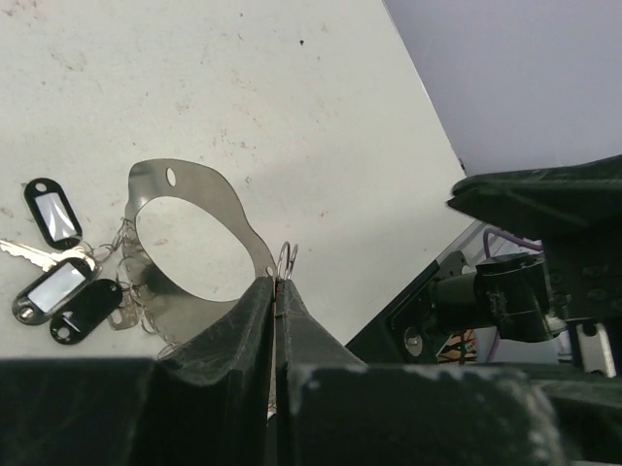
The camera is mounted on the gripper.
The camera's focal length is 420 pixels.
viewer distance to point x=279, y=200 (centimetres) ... 38.8
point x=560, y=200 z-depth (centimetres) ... 15.1
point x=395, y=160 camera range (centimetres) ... 54.0
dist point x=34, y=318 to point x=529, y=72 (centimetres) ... 67.9
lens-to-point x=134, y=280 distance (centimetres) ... 27.8
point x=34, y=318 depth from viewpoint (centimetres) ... 23.3
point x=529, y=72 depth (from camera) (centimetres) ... 62.5
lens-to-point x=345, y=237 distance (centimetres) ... 43.5
